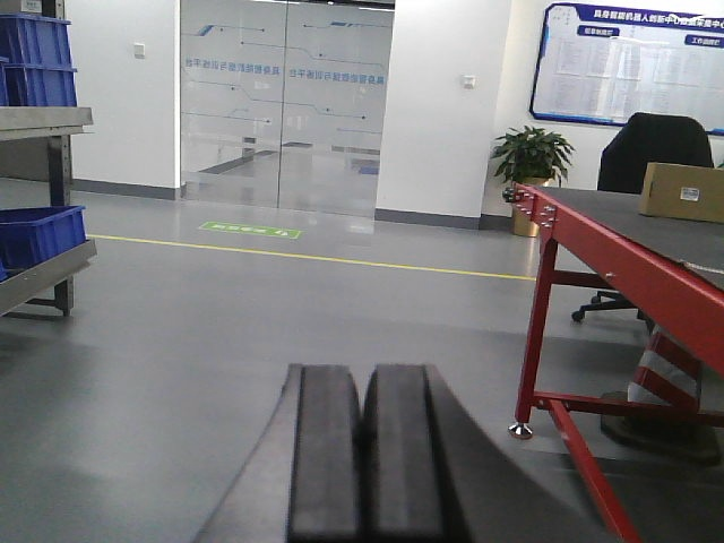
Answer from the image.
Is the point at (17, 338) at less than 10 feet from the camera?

yep

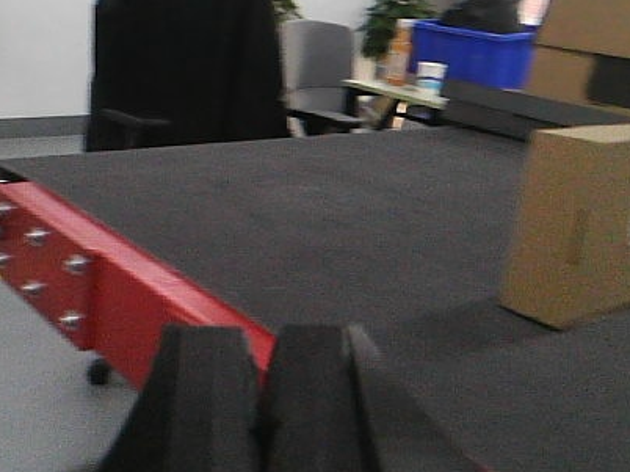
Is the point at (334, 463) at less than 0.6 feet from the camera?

yep

